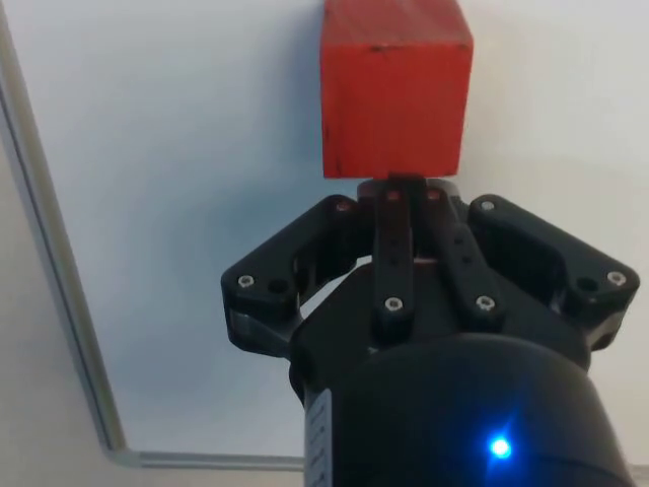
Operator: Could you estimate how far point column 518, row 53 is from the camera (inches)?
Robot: 9.8 inches
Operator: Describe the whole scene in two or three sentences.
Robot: A black robot gripper with a glowing blue light reaches in from the bottom of the view. A red block is at the tips of its fingers, over a pale, whitish surface. A grey metallic-looking edge runs down the left side and along the bottom of that surface.
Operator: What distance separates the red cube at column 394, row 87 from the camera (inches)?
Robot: 7.0 inches
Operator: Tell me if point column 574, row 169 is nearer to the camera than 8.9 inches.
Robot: no
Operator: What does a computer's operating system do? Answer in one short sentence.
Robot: It manages the computer's hardware and lets other programs run.
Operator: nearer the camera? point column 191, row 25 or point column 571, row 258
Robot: point column 571, row 258
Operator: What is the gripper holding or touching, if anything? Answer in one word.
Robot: Block
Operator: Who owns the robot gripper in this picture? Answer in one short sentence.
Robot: I can't tell from the photo who owns it.
